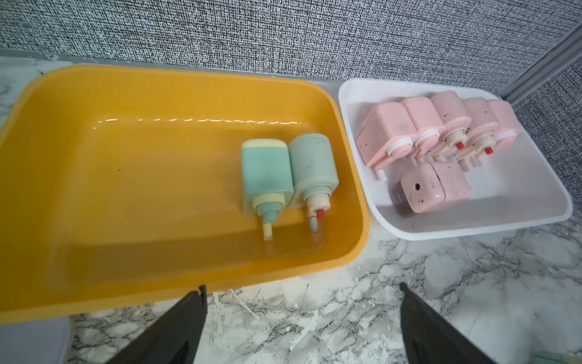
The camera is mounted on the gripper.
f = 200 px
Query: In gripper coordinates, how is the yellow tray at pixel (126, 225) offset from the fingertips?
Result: left by 20.0 cm, down by 5.7 cm and forward by 12.9 cm
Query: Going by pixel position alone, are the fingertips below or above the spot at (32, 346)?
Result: above
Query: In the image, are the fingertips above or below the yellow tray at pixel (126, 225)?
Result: below
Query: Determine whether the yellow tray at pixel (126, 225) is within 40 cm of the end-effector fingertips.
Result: yes
